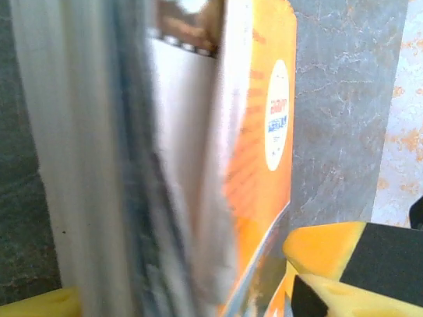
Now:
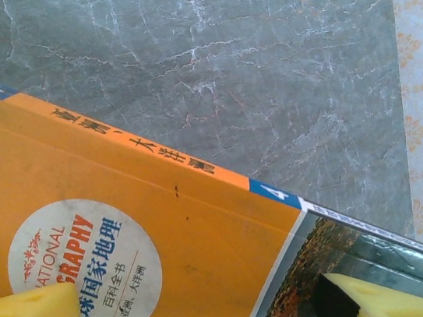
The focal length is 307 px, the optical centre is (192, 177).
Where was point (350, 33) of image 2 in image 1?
[371, 67]
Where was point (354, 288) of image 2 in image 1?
on the gripper
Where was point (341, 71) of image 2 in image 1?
[355, 115]
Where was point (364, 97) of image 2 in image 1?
[362, 149]
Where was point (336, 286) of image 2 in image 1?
on the gripper
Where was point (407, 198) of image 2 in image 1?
hidden
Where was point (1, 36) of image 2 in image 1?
out of view
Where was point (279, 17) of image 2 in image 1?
[326, 26]
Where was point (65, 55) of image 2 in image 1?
out of view
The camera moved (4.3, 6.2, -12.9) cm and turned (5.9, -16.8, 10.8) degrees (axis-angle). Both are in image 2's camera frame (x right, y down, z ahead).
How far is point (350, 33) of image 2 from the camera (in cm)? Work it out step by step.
Match in image 1: (371, 67)
Lens distortion: small
Corrected for the turn = (371, 67) rotated by (-5.9, 16.8, -10.8) degrees = (480, 33)
Disparity in x = 480 - 350 = 130 px
Pixels from centre = 480 - 192 = 288 px
Depth = (focal length * move right - pixels from centre * move ahead) / disparity = (307 * 4.3 - 288 * (-12.9)) / 130 = (1320.1 - (-3715.2)) / 130 = 5035.3 / 130 = 38.7 cm
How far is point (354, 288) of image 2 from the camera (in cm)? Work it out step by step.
Match in image 1: it moves with the camera, so can't triangulate
Depth: about 7.7 cm
